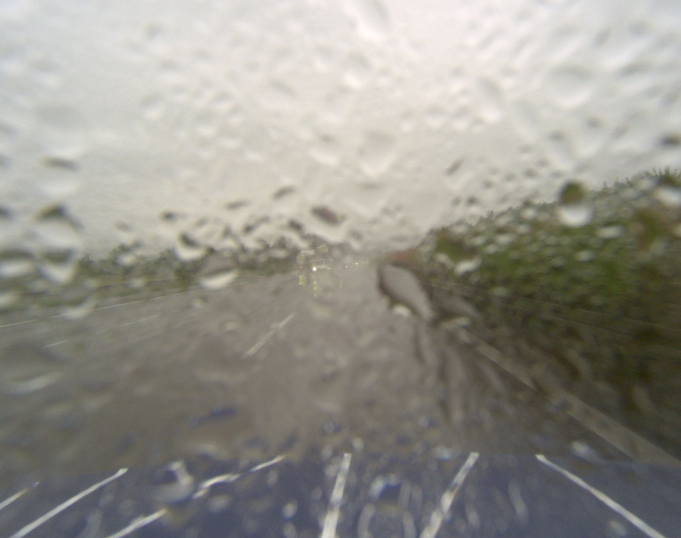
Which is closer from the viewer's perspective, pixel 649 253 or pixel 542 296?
pixel 649 253

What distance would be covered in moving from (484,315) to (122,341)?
8.54 metres

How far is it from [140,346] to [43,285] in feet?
215

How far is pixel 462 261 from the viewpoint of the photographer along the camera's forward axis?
10.7 m

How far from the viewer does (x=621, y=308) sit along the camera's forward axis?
4137mm

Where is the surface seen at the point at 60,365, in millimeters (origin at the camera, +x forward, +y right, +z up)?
(6630, -4860, -1678)

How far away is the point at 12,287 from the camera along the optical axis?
59.5m

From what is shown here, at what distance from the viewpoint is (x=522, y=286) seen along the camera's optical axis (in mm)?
6521

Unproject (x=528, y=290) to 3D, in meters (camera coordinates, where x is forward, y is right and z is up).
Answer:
(6.22, 3.15, -0.37)

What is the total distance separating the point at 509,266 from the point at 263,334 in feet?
18.4

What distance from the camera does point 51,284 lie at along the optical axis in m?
62.9

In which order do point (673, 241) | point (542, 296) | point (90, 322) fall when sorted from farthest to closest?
point (90, 322), point (542, 296), point (673, 241)

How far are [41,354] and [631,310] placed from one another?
9934 millimetres

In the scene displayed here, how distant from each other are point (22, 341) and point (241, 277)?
36.6 meters

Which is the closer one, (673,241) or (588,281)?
(673,241)

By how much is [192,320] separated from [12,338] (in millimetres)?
4168

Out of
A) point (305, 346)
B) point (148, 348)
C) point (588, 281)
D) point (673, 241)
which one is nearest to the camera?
point (673, 241)

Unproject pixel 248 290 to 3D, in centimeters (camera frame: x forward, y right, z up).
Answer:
(2367, -580, -134)

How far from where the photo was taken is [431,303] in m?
12.6

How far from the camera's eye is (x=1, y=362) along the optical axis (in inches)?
285

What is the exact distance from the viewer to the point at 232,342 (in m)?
8.15

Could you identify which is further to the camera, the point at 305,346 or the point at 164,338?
the point at 164,338

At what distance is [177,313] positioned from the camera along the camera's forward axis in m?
13.2
